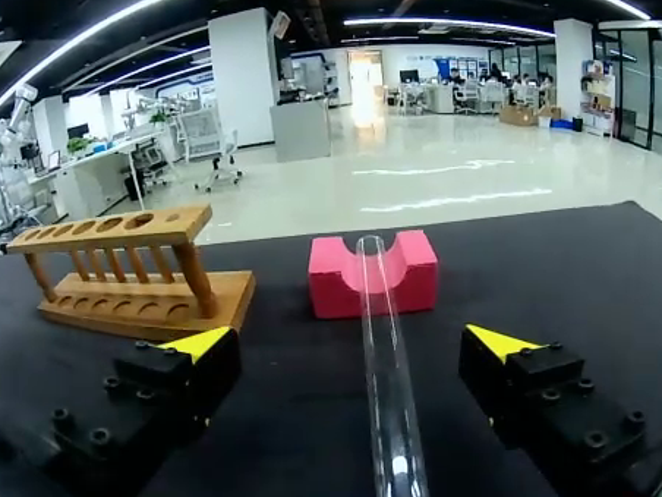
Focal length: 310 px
[request] If you measured straight from the test tube @ (394, 455) to pixel (557, 28) with a ruler, what would you get?
[reply] 22.8 ft.
[request] How far into the scene is the test tube @ (394, 455), counting from the camera?
[reply] 0.4 ft.
[request] Tell me if the pink block @ (425, 279) is farther away than pixel (271, 43).
[reply] No.
[request] How much farther from the viewer is pixel (539, 41) than pixel (557, 236)?
[reply] 13.1 ft.
[request] What's the 3D distance pixel (188, 78) to the pink block @ (425, 279)?
[reply] 21.5 ft.
[request] Find the depth of pixel (557, 28).
[reply] 11.7 ft.
